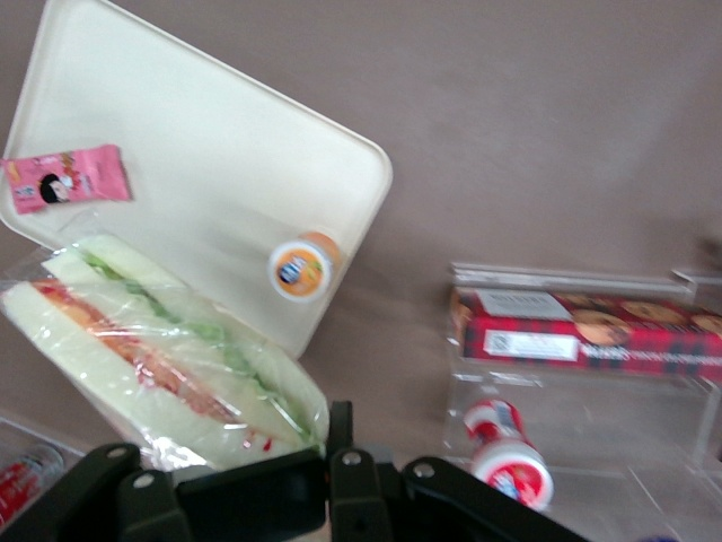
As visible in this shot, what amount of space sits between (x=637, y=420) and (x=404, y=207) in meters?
0.350

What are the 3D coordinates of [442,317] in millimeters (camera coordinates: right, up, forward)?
(84, -51, 476)

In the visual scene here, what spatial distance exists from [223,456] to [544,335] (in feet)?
0.947

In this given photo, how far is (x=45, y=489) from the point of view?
53.2 cm

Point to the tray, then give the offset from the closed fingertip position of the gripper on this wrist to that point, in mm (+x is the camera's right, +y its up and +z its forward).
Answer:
(193, 147), offset (-172, 184, 302)

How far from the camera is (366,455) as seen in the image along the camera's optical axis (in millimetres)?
108

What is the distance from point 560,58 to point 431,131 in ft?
0.452

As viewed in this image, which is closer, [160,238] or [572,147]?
[572,147]

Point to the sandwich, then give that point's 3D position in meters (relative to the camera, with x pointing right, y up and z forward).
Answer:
(158,355), at (-0.076, -0.030, 0.158)

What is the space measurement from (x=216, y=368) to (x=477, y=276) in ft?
1.144

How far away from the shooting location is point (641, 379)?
1.530 ft

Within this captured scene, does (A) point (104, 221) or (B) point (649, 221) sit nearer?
(B) point (649, 221)

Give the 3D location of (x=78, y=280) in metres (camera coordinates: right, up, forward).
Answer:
(-0.117, -0.004, 0.175)

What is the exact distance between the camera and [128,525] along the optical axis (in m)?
0.085

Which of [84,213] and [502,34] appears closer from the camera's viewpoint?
[502,34]

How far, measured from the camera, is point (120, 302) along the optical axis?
16.9 centimetres

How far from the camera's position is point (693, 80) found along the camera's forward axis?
0.408 m

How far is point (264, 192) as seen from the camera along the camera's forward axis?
46.0 centimetres

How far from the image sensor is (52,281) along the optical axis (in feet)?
0.578
